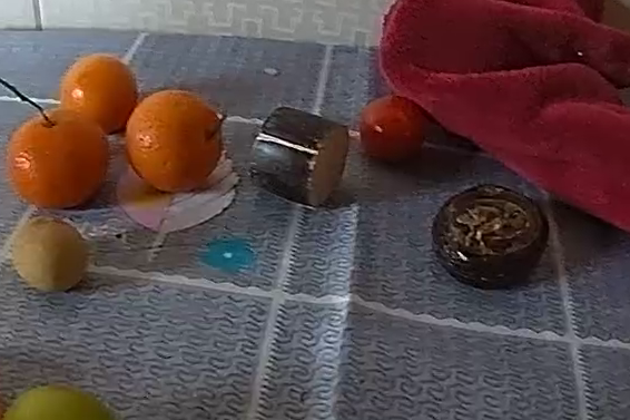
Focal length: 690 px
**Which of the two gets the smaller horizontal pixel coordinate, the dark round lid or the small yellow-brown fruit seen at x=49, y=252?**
the small yellow-brown fruit

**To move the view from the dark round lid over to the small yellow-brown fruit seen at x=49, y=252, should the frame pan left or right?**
left

